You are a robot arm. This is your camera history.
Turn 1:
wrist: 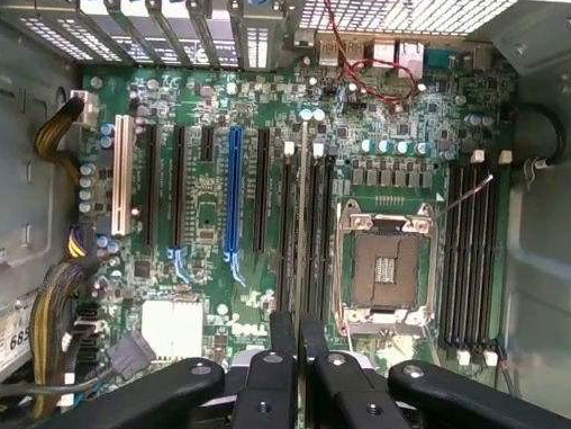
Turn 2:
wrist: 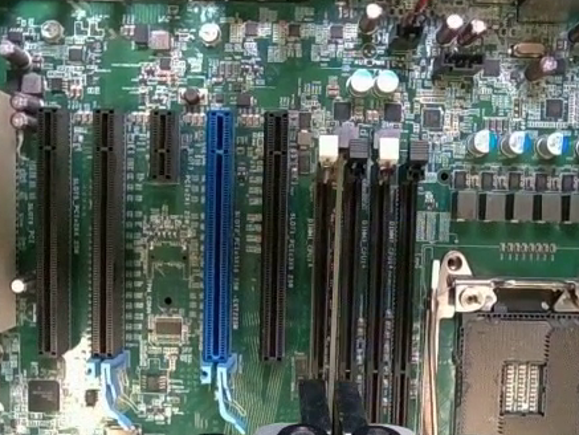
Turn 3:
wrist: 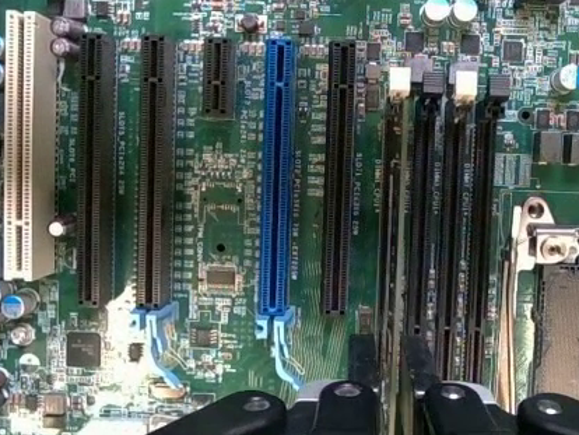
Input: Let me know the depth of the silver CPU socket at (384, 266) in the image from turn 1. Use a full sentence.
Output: The silver CPU socket at (384, 266) in the image from turn 1 is at a depth of 33.6 cm.
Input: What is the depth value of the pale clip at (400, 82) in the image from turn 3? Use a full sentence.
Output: The z-distance from the camera to the pale clip at (400, 82) in the image from turn 3 is 16.4 cm.
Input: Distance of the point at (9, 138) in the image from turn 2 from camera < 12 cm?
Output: no
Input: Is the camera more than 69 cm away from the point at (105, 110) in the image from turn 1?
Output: no
